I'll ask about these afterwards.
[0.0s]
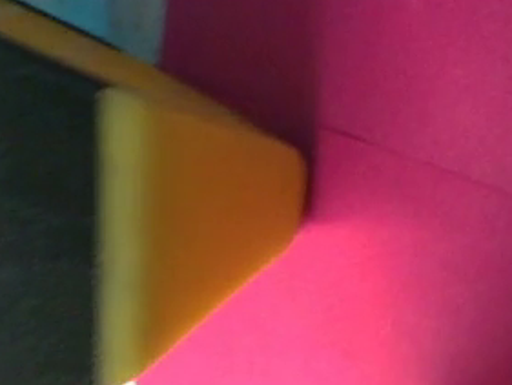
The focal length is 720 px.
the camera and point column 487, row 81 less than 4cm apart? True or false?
False.
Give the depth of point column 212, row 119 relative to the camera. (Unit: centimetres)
9.1cm from the camera.
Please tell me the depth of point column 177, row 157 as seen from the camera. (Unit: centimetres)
The depth is 8.1cm.
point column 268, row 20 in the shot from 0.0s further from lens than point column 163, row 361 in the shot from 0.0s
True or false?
False.
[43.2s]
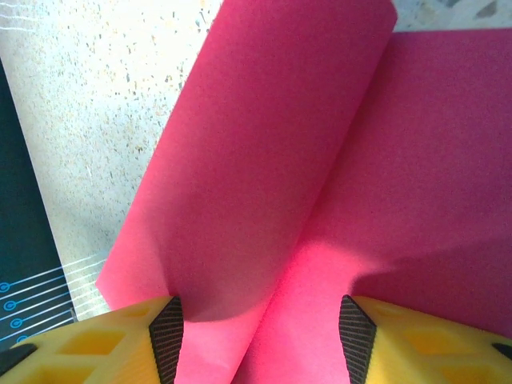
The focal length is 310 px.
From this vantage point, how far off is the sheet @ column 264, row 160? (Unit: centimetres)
Estimated at 7.9cm.
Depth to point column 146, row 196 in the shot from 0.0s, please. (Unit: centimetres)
About 7.9cm from the camera.
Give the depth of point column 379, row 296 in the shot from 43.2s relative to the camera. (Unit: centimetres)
8.4cm, roughly.
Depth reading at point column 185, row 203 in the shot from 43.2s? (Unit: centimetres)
The depth is 8.5cm.
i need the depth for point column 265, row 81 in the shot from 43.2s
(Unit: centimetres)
Close to 7.1cm.
